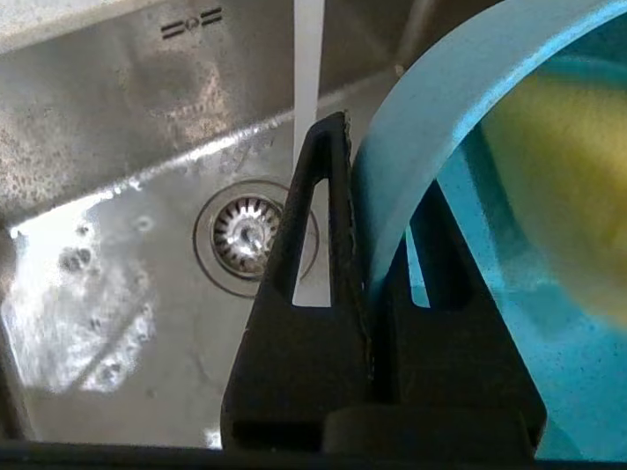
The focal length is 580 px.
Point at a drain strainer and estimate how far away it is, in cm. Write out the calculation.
Position in the image: (240, 216)
Endpoints: (217, 284), (252, 181)
Apparent span = √((252 - 217)² + (284 - 181)²) = 109 px
True span ≈ 10.6 cm
Distance from the camera = focal length · true span / apparent span = 580 · 10.6 / 109 = 56.4 cm
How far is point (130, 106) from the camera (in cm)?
46.4
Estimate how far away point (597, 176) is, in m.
0.151
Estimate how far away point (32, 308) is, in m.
0.494
